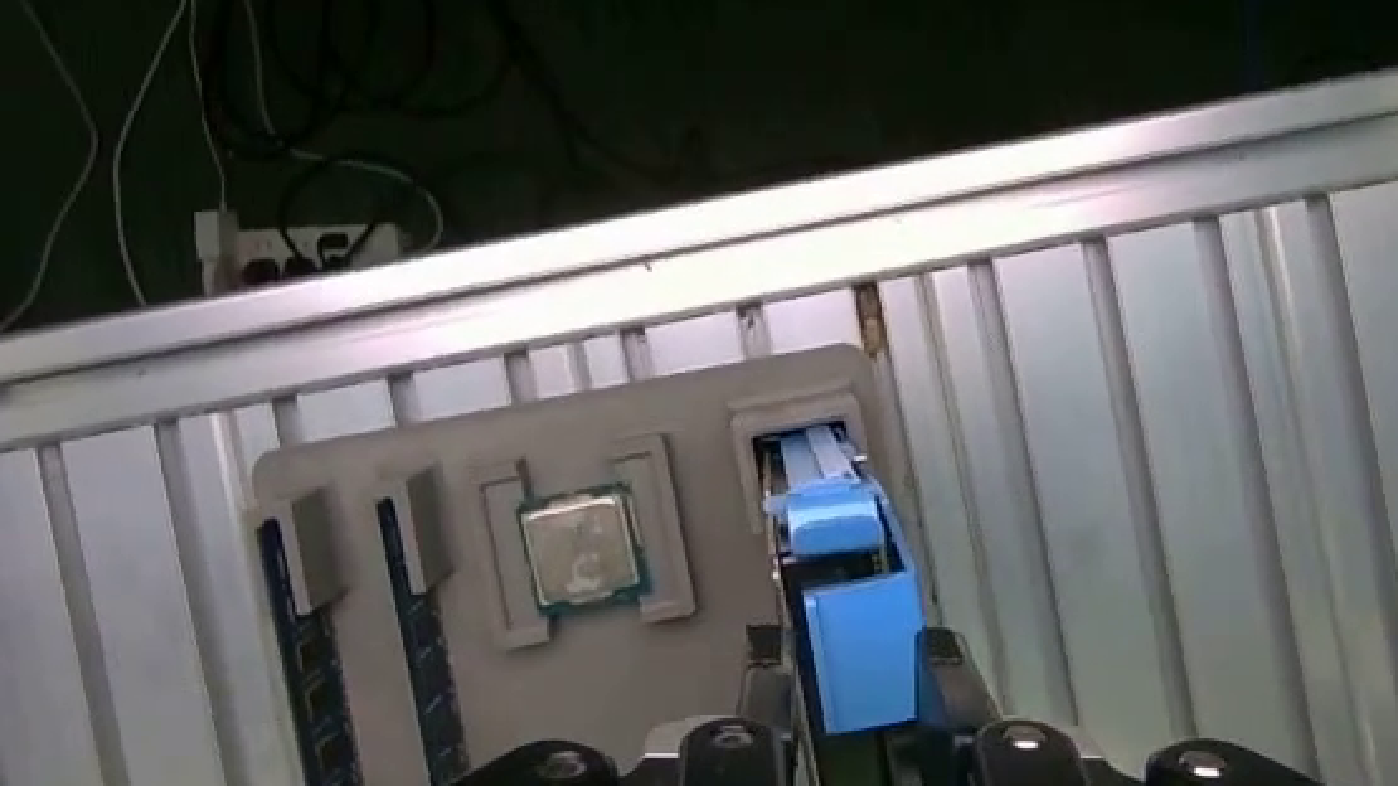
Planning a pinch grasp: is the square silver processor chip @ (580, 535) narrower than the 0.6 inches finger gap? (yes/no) no
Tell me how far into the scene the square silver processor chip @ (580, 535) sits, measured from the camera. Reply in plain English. The camera's distance to the square silver processor chip @ (580, 535) comes out to 12.4 inches.
